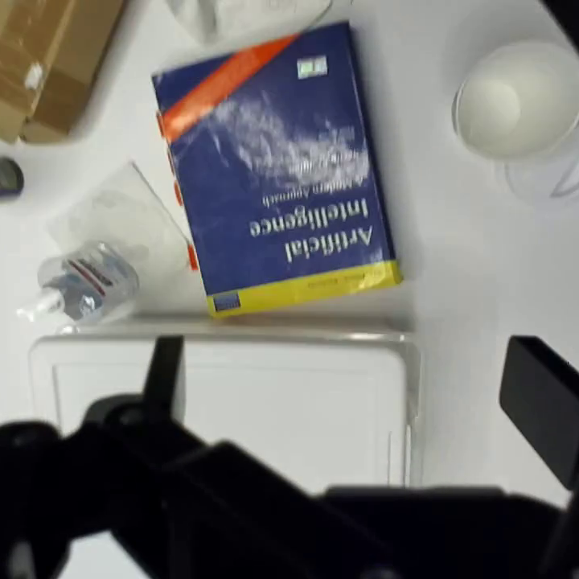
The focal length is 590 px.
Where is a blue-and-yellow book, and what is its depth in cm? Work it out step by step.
Location: (260, 107)
Edges: (249, 48), (301, 301)
Size in the image = √((301 - 249)² + (301 - 48)²) = 258 px
Actual size ≈ 23.3 cm
Distance = focal length · actual size / size in the image = 590 · 23.3 / 258 = 53.3 cm
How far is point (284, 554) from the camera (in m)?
0.074
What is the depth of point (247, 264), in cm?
55.5
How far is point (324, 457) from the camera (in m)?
0.499
